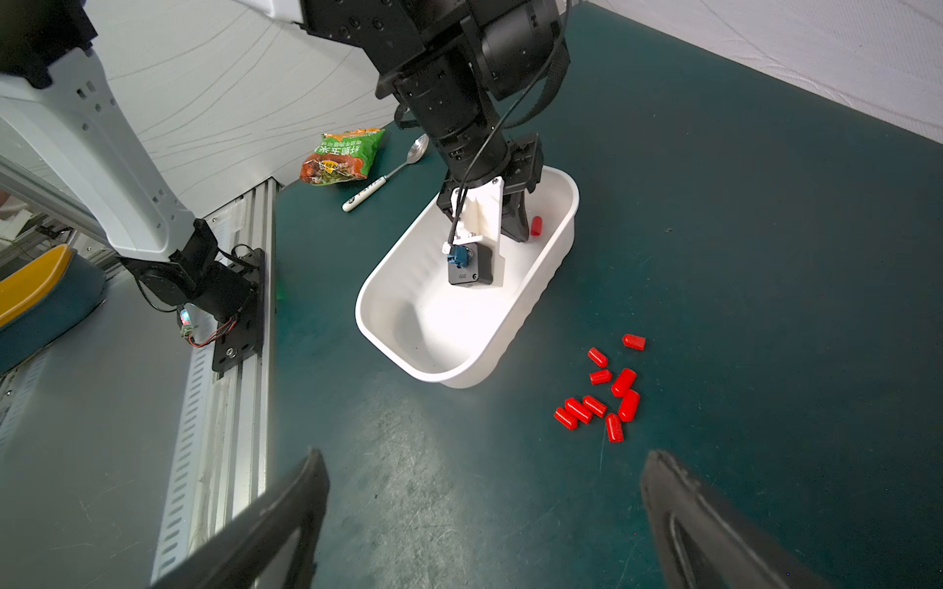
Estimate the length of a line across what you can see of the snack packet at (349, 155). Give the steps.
Real span ≈ 12.8 cm
Edge pixels: (304, 162), (375, 152)
Span in pixels = √((375 − 304)² + (162 − 152)²) = 72 px
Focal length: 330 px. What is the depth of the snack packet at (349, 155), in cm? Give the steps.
Depth = focal length × real span ÷ span in pixels = 330 × 12.8 ÷ 72 = 58.7 cm
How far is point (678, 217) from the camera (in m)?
0.373
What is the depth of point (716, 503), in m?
0.070
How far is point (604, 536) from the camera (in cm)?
24.8
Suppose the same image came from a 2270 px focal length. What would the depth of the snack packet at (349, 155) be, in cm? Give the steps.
Depth = focal length × real span ÷ span in pixels = 2270 × 12.8 ÷ 72 = 403.6 cm
